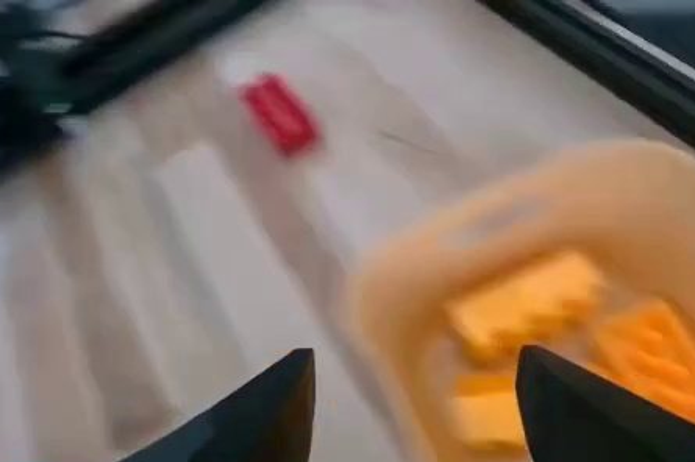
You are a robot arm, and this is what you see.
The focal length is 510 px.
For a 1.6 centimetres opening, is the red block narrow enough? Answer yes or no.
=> no
